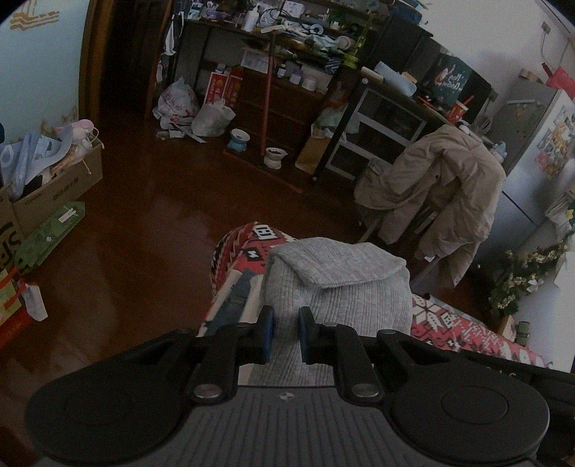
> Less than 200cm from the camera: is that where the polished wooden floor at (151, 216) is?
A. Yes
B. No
A
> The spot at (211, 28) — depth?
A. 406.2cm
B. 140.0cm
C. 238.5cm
B
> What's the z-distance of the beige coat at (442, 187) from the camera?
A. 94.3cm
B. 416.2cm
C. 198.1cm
A
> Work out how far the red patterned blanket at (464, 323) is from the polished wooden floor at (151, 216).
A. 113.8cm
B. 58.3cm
A
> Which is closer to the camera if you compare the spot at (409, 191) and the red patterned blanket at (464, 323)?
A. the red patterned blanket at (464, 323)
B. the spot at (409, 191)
A
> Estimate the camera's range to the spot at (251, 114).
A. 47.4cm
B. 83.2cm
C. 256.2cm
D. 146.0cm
D
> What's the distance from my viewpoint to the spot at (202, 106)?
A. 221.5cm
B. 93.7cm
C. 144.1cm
C
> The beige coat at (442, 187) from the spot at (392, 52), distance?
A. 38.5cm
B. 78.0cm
B
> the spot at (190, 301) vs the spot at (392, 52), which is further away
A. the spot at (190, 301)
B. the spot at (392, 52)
B
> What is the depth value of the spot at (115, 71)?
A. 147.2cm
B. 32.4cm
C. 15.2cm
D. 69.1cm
A
